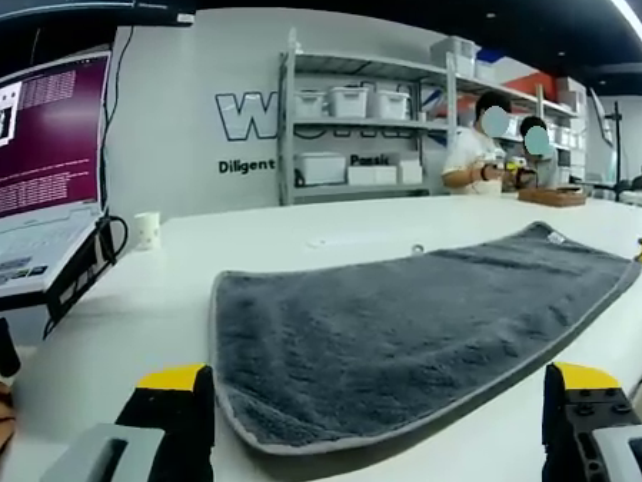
* **distant one of the point at (348, 27), the point at (163, 49):** The point at (348, 27).
* **3D dist the point at (564, 112) to the point at (163, 49):** 5.02 m.
* **the point at (576, 170) camera depth:** 3.34 m.
* **3D distance between the point at (576, 170) and the point at (275, 140):** 4.37 m.
* **the point at (436, 126) observed depth:** 2.51 m.
